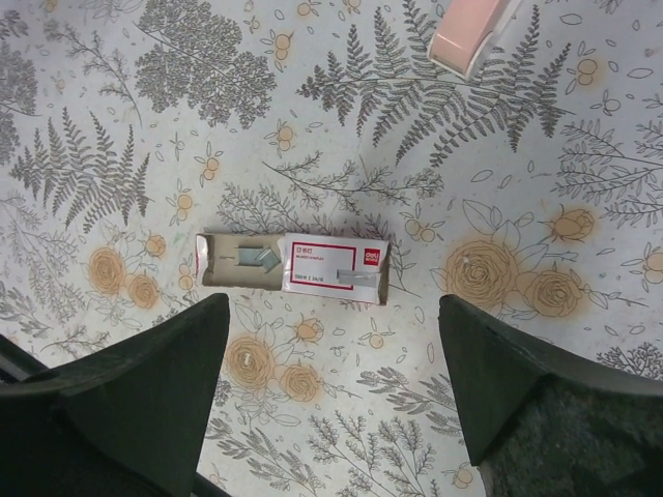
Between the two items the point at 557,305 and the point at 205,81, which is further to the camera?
the point at 205,81

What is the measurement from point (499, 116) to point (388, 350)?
15.5cm

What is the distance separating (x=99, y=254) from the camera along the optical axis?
33.3 centimetres

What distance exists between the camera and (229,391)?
302 millimetres

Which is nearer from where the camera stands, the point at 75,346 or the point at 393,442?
the point at 393,442

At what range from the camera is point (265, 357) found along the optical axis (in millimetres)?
290

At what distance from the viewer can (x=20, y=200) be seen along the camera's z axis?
1.176 feet

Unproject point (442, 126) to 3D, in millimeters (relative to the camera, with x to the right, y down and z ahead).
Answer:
(63, -74, 238)

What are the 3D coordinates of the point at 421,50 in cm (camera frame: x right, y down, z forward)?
(5.1, -12.0, 23.8)

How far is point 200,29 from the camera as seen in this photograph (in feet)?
0.935

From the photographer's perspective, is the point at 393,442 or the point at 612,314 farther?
the point at 393,442

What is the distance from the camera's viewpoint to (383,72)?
0.246 m

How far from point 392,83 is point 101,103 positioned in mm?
234

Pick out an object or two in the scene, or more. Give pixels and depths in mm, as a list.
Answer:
- tan inner tray [220, 271]: 296 mm
- staples [255, 257]: 284 mm
- salmon-pink bar [471, 31]: 198 mm
- small flat red box [334, 271]: 254 mm

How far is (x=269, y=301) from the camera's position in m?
0.285

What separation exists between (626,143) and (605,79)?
3.5 cm

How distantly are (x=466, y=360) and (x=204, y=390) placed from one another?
0.077 m

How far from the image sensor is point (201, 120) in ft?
0.954
